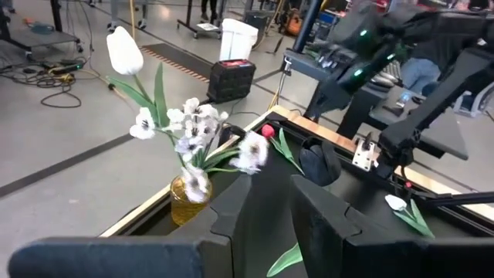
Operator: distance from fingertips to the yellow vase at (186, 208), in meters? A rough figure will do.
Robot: 0.35 m
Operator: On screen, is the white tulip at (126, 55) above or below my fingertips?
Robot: above
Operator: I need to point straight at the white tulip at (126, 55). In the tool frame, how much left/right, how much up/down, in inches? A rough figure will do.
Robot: left by 6 in, then up by 2 in
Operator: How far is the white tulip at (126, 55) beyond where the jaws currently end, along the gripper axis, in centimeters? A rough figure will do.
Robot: 19 cm
